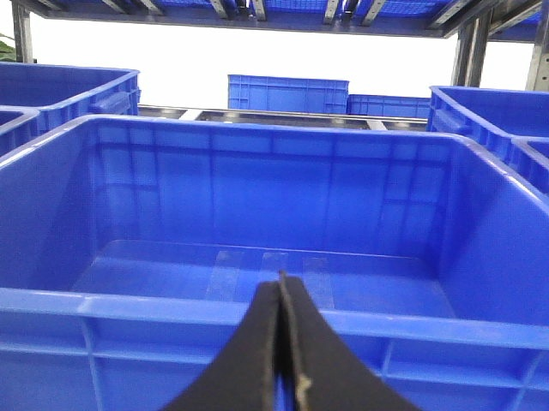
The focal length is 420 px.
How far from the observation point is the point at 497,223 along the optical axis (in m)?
0.366

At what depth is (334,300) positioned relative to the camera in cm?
45.1

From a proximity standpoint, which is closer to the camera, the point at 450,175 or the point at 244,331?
the point at 244,331

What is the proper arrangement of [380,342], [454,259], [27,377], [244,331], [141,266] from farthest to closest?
[141,266], [454,259], [27,377], [380,342], [244,331]

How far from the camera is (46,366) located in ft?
0.676

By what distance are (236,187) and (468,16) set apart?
1650 millimetres

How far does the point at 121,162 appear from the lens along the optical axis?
0.490 meters

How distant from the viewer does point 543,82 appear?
106.2cm

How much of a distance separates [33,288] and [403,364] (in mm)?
330

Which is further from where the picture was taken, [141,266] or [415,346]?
[141,266]

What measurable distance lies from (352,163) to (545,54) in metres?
0.867

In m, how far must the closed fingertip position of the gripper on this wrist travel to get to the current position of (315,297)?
0.348

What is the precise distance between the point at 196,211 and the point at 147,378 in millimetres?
314

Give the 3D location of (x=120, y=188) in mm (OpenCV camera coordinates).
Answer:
(-180, -8, 504)

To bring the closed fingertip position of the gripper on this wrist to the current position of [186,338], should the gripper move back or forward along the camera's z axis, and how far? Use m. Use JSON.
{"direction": "forward", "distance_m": 0.080}

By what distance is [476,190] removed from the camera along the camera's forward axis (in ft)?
1.337

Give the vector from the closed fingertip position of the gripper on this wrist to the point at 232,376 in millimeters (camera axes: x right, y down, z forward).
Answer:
(-10, -2, -46)

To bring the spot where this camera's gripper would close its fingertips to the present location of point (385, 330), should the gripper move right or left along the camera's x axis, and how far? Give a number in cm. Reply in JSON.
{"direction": "right", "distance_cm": 4.6}

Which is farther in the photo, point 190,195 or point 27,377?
point 190,195

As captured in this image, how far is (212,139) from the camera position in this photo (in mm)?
473

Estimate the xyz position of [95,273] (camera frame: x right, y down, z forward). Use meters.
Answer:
(-0.196, 0.087, 0.472)

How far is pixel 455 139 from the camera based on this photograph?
1.498ft

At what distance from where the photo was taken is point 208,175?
0.491 metres

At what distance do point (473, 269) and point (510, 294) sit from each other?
6.6cm

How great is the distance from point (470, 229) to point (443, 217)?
0.069m

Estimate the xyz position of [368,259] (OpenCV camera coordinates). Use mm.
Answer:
(118, 78, 520)

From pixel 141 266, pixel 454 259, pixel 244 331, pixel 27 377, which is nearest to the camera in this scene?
pixel 244 331
